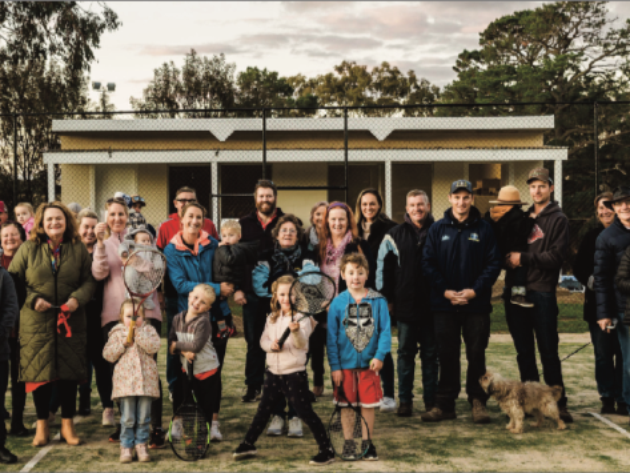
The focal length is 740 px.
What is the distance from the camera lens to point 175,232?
20.0 feet

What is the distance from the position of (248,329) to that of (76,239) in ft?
5.53

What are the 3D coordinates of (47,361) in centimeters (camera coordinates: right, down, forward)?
(-190, 89, 516)

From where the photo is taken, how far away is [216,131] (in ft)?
69.5

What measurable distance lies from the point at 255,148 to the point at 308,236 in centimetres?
1596

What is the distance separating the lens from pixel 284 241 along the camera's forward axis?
19.0ft

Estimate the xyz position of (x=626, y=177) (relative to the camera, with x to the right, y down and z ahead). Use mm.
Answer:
(12652, -2385, 30879)

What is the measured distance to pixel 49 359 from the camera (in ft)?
16.9

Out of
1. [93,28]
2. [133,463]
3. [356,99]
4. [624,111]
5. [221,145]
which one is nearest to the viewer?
[133,463]

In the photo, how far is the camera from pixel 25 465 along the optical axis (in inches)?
192

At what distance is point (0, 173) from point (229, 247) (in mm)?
20178

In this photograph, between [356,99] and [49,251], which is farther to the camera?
[356,99]

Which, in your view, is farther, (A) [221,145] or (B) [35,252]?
(A) [221,145]

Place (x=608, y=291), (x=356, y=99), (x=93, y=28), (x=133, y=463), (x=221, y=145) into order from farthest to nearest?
(x=356, y=99)
(x=221, y=145)
(x=93, y=28)
(x=608, y=291)
(x=133, y=463)

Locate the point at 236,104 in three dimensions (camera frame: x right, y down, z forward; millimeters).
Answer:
(-4708, -7875, 44095)

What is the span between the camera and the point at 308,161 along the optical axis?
73.1ft

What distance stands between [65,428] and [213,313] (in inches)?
54.6

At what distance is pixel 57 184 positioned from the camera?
74.1 feet

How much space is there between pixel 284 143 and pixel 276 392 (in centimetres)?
1790

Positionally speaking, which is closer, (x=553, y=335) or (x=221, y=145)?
(x=553, y=335)

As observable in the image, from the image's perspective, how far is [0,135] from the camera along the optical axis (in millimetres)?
22825

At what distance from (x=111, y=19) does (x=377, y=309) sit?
1508 centimetres

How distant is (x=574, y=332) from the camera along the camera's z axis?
12.5m
